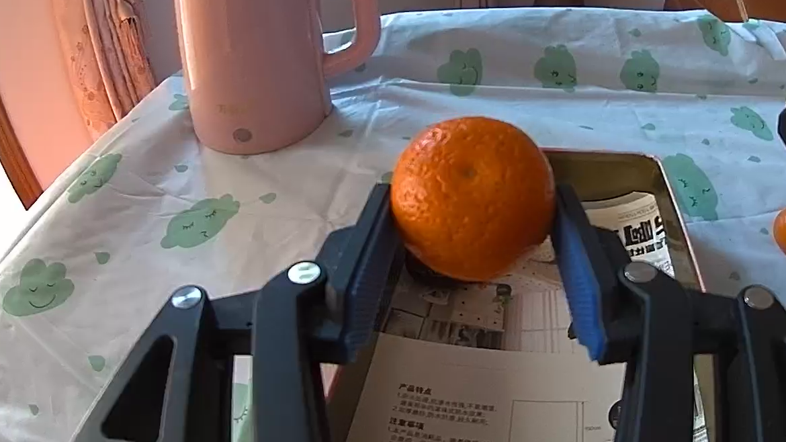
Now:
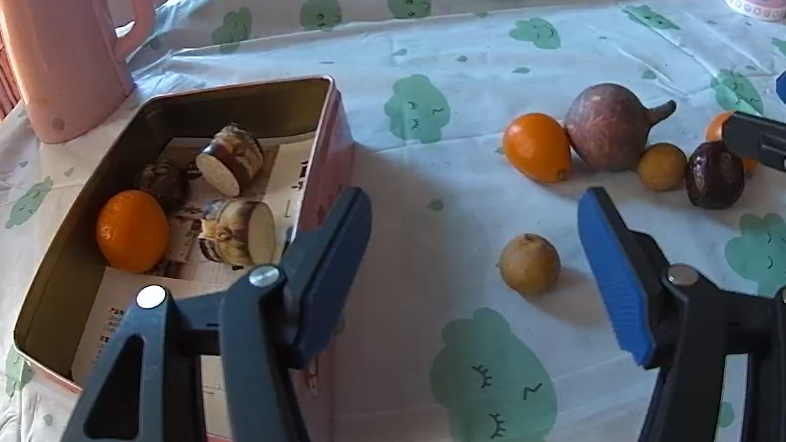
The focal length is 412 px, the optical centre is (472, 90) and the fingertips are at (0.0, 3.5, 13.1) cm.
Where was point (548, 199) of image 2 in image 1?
out of view
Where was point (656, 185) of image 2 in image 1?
out of view
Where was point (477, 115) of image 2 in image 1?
[737, 198]
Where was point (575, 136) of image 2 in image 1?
out of view
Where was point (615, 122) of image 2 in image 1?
out of view
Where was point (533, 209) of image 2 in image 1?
out of view
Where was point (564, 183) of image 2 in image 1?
out of view
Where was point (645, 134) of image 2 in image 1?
out of view
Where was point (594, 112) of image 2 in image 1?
out of view
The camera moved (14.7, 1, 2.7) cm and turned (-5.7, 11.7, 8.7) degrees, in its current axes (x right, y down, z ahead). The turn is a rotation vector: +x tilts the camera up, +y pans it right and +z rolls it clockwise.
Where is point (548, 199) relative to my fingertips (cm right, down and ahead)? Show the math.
In image 1: out of view, so can't triangulate
Depth ≈ 20.3 cm
Right of the camera ≈ 3.9 cm
Down from the camera ≈ 5.6 cm
From the fingertips = (right, down, depth) - fingertips = (3.9, 5.6, 20.3) - (0.0, 3.5, 13.1) = (3.9, 2.1, 7.2) cm
Would closing now pinch that exact spot? no
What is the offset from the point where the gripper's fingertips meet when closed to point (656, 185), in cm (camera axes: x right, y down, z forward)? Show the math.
In image 1: out of view, so can't triangulate
Depth ≈ 19.4 cm
Right of the camera ≈ 9.5 cm
Down from the camera ≈ 4.9 cm
From the fingertips = (right, down, depth) - fingertips = (9.5, 4.9, 19.4) - (0.0, 3.5, 13.1) = (9.5, 1.4, 6.3) cm
Would closing now pinch that exact spot? no
